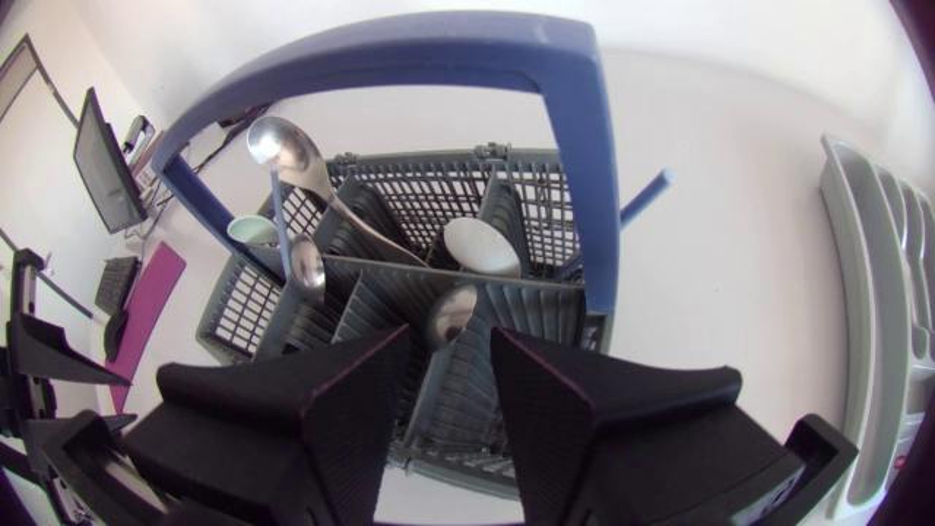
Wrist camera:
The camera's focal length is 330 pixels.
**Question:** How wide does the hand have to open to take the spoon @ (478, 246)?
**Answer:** Close to 1.8 centimetres.

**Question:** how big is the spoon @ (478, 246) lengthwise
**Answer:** Probably 3.0 centimetres.

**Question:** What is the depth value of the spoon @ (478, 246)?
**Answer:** 12.7 centimetres or so.

